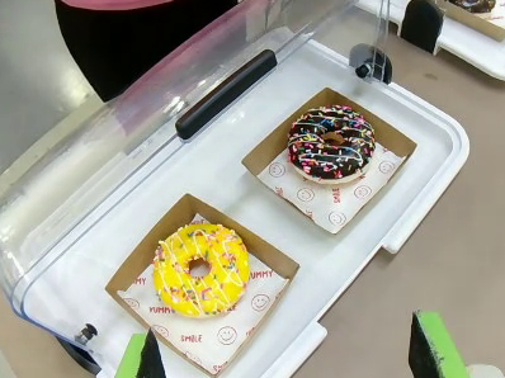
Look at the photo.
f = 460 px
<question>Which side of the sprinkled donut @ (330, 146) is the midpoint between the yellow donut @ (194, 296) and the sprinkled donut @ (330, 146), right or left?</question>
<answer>left</answer>
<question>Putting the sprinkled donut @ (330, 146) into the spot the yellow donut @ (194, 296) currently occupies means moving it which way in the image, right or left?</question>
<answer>left</answer>
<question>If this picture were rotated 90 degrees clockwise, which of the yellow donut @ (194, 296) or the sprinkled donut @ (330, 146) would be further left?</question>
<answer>the yellow donut</answer>
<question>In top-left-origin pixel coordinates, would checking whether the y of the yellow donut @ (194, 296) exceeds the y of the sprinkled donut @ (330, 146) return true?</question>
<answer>yes</answer>
